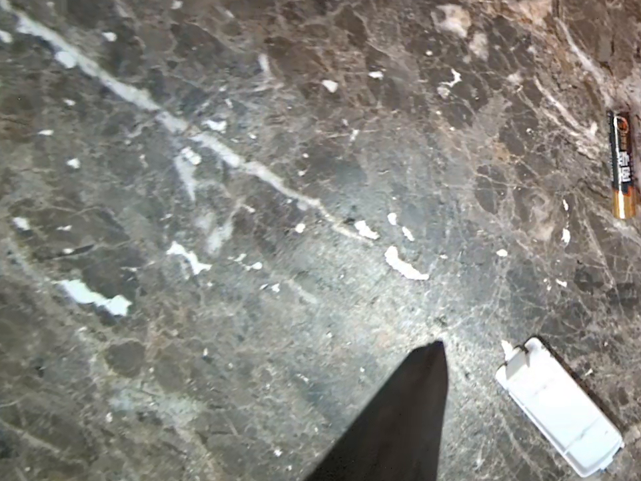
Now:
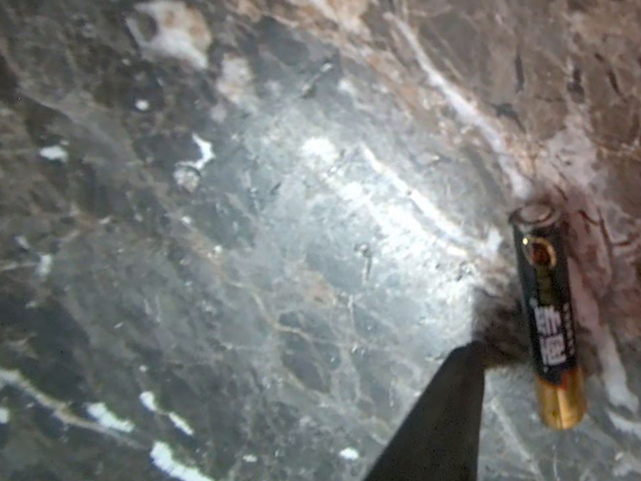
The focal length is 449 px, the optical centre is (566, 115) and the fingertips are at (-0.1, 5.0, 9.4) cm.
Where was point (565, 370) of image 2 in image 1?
[629, 185]
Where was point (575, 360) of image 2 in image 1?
[633, 184]
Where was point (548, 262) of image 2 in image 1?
[624, 129]
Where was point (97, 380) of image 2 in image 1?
[365, 205]
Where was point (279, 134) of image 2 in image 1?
[495, 70]
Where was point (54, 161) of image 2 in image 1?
[375, 79]
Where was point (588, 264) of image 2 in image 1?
[638, 143]
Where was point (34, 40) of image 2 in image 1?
[382, 18]
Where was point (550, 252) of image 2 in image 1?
[626, 125]
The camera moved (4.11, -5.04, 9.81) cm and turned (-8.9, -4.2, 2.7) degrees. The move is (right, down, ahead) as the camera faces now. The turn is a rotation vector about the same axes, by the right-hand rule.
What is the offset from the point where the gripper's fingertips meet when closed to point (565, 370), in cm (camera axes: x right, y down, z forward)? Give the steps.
Match in image 1: (629, 185)
Lens distortion: small
Corrected for the turn = (629, 185) rotated by (8.9, 4.2, -2.7) degrees = (664, 111)
Parallax in y = 111 - 370 = -259 px
Pixels from centre = 111 - 115 = -4 px
Depth = (focal length × move down - pixels from centre × move ahead) / parallax = (449 × (-5.04) - (-4) × 9.81) / (-259) = (-2262.96 - (-39.24)) / (-259) = -2223.72 / (-259) = 8.6 cm
Right of the camera ≈ 0.0 cm
Down from the camera ≈ 4.5 cm
From the fingertips = (right, down, depth) - fingertips = (0.0, 4.5, 8.6) - (-0.1, 5.0, 9.4) = (0.1, -0.5, -0.8) cm
Is that point where the fingertips would close? yes
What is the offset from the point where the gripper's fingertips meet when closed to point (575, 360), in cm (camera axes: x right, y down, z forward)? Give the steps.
Match in image 1: (633, 184)
Lens distortion: small
Corrected for the turn = (633, 184) rotated by (8.9, 4.2, -2.7) degrees = (668, 110)
Parallax in y = 110 - 360 = -250 px
Pixels from centre = 110 - 115 = -5 px
Depth = (focal length × move down - pixels from centre × move ahead) / parallax = (449 × (-5.04) - (-5) × 9.81) / (-250) = (-2262.96 - (-49.05)) / (-250) = -2213.91 / (-250) = 8.9 cm
Right of the camera ≈ 0.2 cm
Down from the camera ≈ 4.5 cm
From the fingertips = (right, down, depth) - fingertips = (0.2, 4.5, 8.9) - (-0.1, 5.0, 9.4) = (0.3, -0.5, -0.5) cm
Is that point where the fingertips would close? yes
